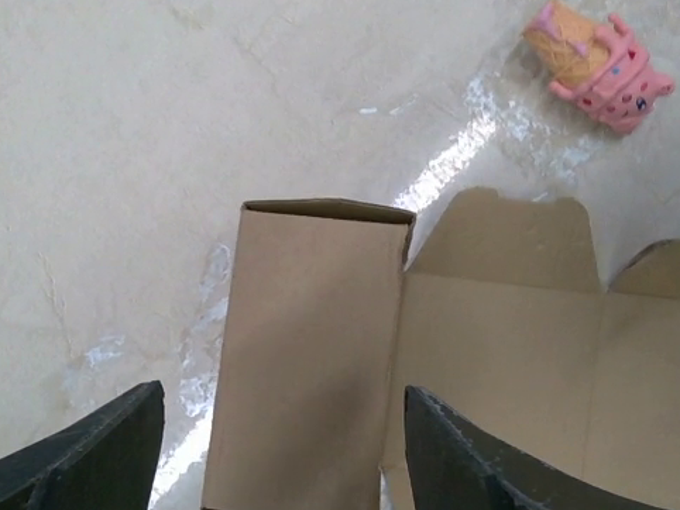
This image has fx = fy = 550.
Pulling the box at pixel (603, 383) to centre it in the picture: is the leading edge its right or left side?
Left.

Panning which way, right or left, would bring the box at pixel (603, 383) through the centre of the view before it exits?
Right.

